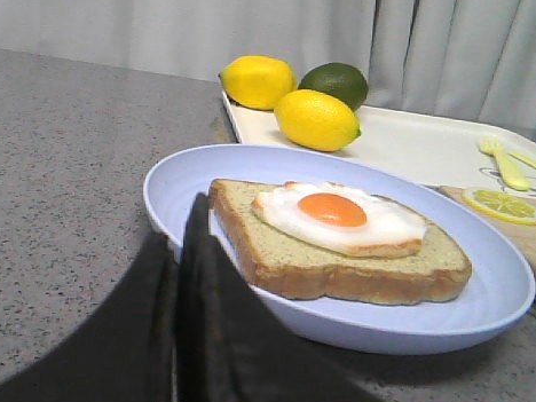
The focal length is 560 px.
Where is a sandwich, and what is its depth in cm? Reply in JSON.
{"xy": [343, 241], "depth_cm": 30.8}
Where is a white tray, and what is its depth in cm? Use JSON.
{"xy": [404, 131], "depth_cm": 67.8}
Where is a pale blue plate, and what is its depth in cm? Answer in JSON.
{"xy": [188, 183], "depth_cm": 38.6}
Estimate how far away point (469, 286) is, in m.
0.328
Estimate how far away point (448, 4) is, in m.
0.774
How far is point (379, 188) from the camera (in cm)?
42.2
